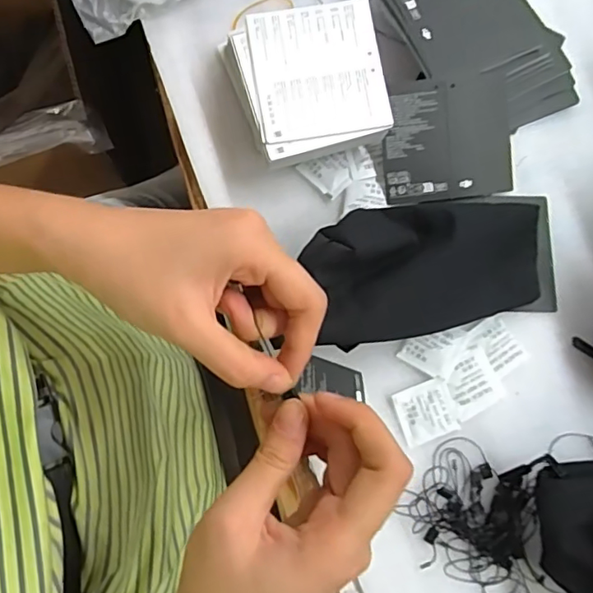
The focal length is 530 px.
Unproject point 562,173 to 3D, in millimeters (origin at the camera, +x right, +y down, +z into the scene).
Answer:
(211, -99, 432)

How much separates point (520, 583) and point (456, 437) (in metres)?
0.102

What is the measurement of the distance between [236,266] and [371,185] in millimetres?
221

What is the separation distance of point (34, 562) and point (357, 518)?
0.562ft

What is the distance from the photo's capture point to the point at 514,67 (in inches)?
16.06

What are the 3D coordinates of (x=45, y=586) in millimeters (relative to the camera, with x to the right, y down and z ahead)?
(-127, 146, 272)

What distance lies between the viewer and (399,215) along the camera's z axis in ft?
1.202

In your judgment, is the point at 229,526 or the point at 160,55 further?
the point at 160,55

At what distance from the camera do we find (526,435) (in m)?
0.400

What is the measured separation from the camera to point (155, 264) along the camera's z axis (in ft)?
0.722

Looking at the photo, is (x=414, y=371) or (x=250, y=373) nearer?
(x=250, y=373)

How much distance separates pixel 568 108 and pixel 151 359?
0.386m

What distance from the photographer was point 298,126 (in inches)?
14.52

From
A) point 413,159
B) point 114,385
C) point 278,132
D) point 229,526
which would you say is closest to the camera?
point 229,526

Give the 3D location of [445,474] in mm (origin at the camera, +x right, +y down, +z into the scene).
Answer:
(103, 124, 390)

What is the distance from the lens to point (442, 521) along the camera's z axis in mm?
384

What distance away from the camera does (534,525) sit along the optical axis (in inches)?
15.19

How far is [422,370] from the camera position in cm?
39.6

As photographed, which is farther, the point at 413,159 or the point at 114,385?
the point at 413,159

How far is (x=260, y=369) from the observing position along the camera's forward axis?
0.764 ft

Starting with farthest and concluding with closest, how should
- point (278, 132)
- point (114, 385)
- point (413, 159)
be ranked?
point (413, 159) → point (278, 132) → point (114, 385)

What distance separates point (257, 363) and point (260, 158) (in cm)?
22.8

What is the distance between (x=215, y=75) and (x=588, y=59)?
0.311 m
